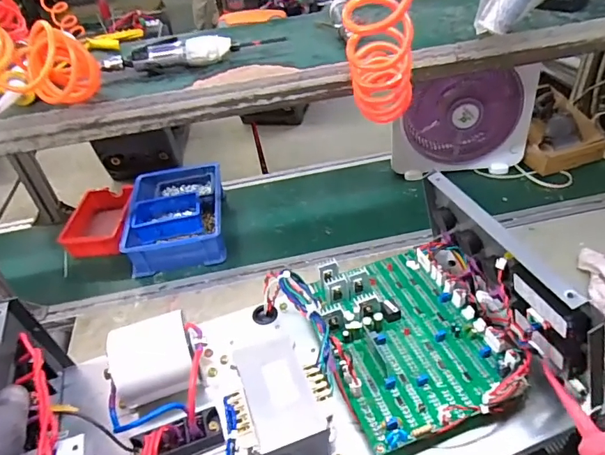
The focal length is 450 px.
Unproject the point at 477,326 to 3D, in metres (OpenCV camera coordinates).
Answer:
(0.178, 0.101, 0.462)

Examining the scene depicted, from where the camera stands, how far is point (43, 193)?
112.5cm

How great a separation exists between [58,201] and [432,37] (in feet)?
3.196

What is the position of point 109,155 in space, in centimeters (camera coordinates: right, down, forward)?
(-52.2, -19.5, 122.3)

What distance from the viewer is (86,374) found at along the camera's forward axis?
51.6 cm

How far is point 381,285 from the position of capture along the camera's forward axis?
0.530m

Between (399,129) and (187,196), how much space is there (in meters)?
0.531

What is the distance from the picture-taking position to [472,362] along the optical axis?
1.444 feet

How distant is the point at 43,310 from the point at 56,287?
0.309 metres

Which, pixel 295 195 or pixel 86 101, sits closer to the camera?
pixel 86 101

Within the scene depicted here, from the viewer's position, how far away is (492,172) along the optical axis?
3.699 ft

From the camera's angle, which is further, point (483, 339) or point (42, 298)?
point (42, 298)

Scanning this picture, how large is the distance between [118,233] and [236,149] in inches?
19.03

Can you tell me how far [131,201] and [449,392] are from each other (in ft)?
2.899

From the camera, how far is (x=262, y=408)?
0.361 m

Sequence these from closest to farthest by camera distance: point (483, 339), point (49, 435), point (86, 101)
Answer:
point (49, 435) < point (483, 339) < point (86, 101)

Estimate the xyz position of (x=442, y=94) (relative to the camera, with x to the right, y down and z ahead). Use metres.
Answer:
(0.334, -0.317, 1.083)

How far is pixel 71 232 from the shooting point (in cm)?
107.8

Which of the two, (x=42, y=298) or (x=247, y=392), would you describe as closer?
(x=247, y=392)

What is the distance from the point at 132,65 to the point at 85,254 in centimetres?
44.6

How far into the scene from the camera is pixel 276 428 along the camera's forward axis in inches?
13.63

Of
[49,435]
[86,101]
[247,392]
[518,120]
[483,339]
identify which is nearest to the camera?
[49,435]

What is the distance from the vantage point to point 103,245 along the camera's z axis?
1013 mm
